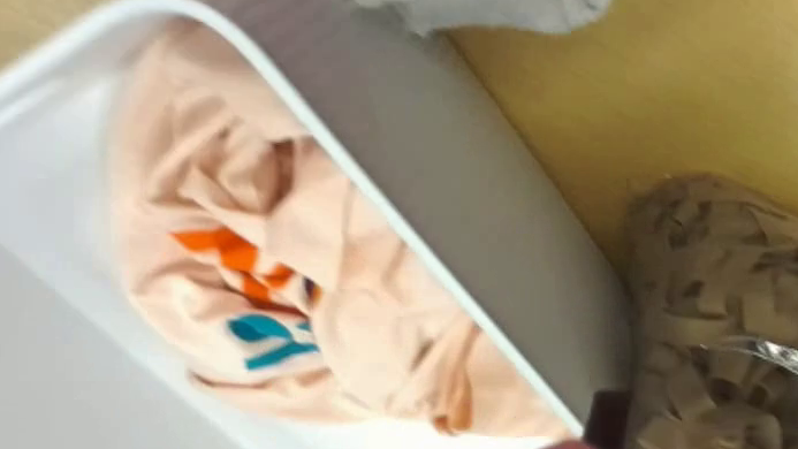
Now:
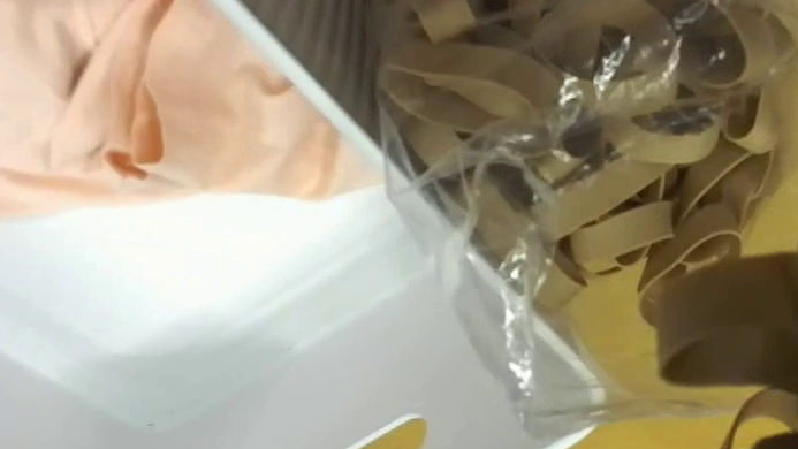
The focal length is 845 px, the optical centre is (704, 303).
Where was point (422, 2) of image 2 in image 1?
[680, 395]
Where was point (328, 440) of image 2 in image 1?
out of view
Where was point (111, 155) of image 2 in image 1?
[435, 417]
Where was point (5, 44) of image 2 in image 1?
[382, 336]
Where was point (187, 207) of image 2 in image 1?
hidden
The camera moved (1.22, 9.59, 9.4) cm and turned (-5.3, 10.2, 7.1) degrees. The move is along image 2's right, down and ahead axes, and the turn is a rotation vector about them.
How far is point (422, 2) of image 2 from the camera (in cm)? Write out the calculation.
In image 1: (680, 395)
Lens distortion: small
Without the rotation = (680, 395) rotated by (5.3, -10.2, -7.1) degrees = (535, 329)
Parallax in y = 329 - 2 = 327 px
Pixels from centre = 329 - 303 = 26 px
Depth = (focal length * move down - pixels from centre * move ahead) / parallax = (845 * 9.59 - 26 * 9.4) / 327 = (8103.55 - 244.4) / 327 = 7859.15 / 327 = 24.0 cm
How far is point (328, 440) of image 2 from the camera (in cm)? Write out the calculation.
In image 1: out of view, so can't triangulate
Depth by eye ≈ 42.2 cm
